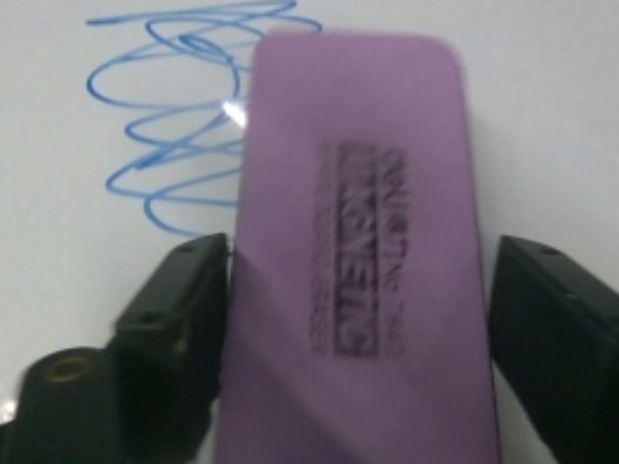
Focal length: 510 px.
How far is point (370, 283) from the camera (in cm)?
8.6
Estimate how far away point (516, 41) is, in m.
0.158
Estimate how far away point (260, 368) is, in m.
0.082
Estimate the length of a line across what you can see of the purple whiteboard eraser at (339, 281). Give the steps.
True size ≈ 4.2 cm
Opposite edges: (234, 281), (481, 281)
Size in the image = 481 − 234 = 247 px
